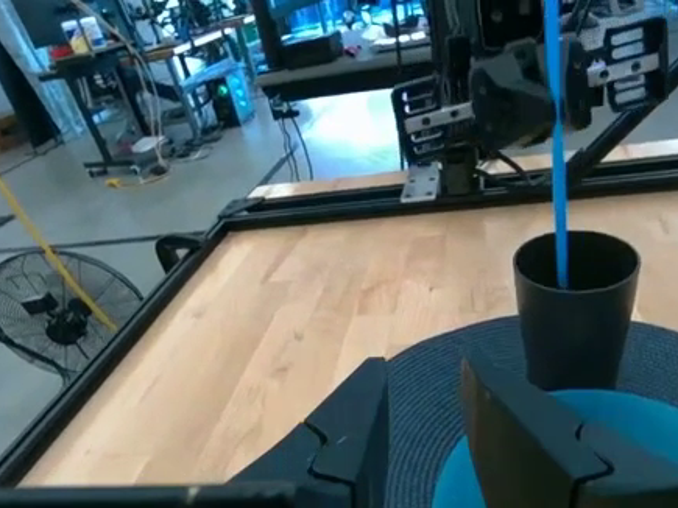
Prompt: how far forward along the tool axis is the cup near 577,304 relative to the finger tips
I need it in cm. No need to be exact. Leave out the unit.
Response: 18

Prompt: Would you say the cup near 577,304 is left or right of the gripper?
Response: right

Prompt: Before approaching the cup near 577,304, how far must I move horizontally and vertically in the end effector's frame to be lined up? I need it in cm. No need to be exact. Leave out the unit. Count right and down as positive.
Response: (11, 6)

